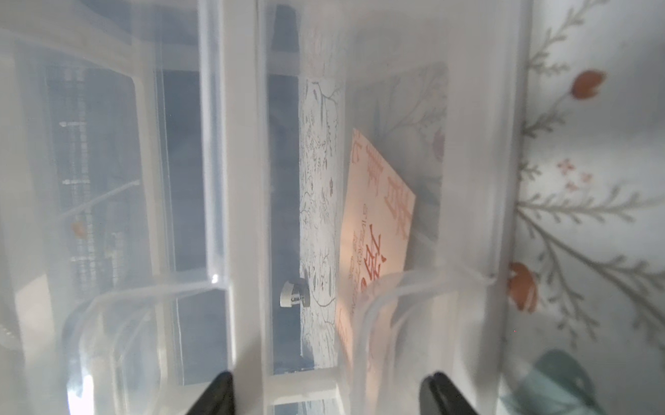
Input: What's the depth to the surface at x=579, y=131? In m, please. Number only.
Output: 0.068
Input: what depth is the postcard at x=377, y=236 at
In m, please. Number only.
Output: 0.170
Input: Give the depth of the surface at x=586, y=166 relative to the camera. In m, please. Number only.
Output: 0.067
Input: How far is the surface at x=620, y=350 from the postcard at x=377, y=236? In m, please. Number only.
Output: 0.113
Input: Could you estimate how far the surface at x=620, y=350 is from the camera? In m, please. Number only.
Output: 0.062
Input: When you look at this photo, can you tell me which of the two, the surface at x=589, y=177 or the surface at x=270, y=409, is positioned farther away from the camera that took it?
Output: surface at x=270, y=409
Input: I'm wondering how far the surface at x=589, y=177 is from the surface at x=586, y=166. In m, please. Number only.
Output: 0.002
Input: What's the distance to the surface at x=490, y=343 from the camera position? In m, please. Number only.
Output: 0.094
